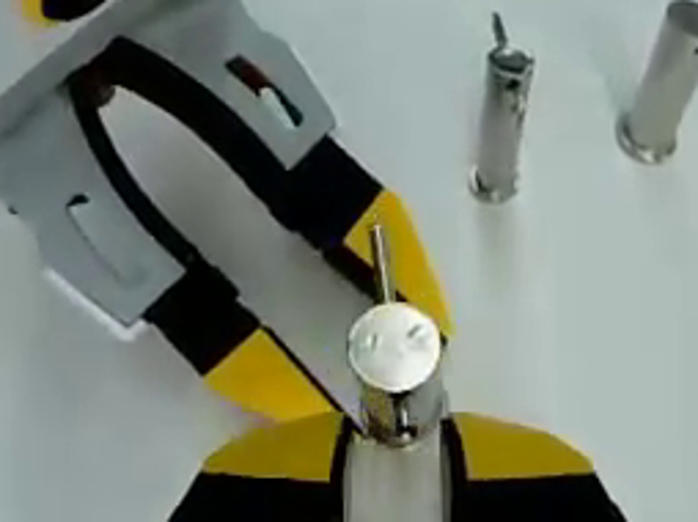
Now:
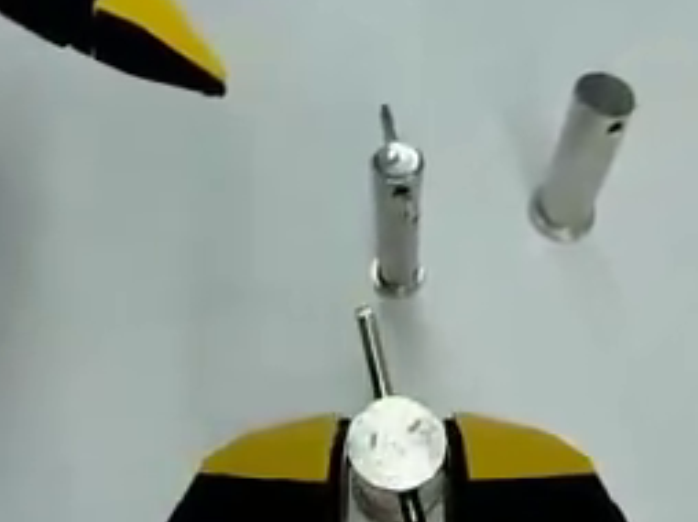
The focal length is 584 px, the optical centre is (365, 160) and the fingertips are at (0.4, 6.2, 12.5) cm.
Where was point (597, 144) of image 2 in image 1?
[685, 65]
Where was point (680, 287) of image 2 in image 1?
out of view
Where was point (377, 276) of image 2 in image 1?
[475, 179]
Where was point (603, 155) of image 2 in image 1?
[689, 78]
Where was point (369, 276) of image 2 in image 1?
[469, 178]
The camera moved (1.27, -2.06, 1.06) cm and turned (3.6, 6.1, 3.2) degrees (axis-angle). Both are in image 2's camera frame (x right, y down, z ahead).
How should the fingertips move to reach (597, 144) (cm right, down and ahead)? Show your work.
In image 1: (685, 65)
Lens distortion: too large to triangulate
Depth ≈ 16.9 cm
Right of the camera ≈ 7.1 cm
Down from the camera ≈ -0.5 cm
Offset = (right, down, depth) − fingertips = (7.1, -0.5, 16.9) − (0.4, 6.2, 12.5) = (6.7, -6.7, 4.4) cm
If I closed now, would that point be between the fingertips? no
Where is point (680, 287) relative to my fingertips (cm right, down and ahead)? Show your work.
In image 1: out of view, so can't triangulate
Depth ≈ 19.0 cm
Right of the camera ≈ 11.6 cm
Down from the camera ≈ 4.7 cm
Offset = (right, down, depth) − fingertips = (11.6, 4.7, 19.0) − (0.4, 6.2, 12.5) = (11.2, -1.5, 6.5) cm
If I closed now, would that point be between the fingertips? no
